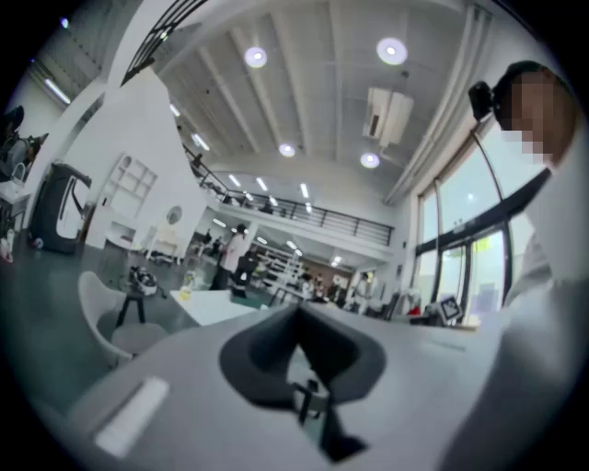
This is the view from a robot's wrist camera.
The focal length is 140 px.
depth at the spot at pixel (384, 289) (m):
3.73
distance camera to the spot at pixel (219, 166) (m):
7.04
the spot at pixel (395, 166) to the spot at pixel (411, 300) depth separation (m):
2.14
